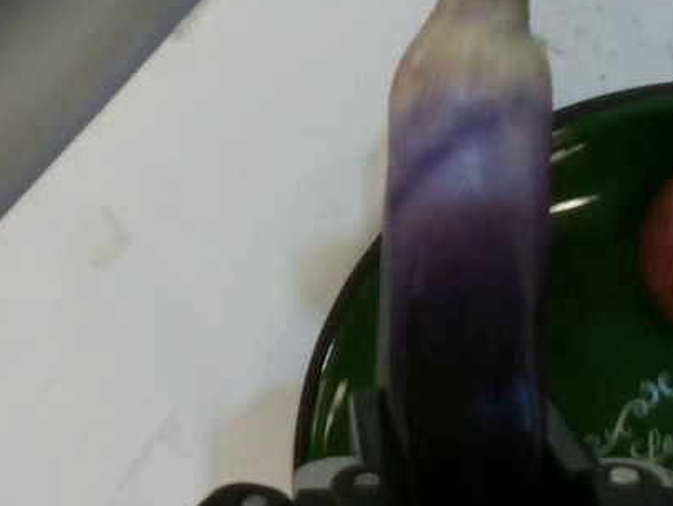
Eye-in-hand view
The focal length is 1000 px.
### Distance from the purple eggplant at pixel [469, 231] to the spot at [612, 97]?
153 mm

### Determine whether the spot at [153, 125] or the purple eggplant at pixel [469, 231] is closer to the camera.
the purple eggplant at pixel [469, 231]

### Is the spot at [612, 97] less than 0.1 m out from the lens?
no

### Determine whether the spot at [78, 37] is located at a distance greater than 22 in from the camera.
no

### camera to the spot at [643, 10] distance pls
317 mm

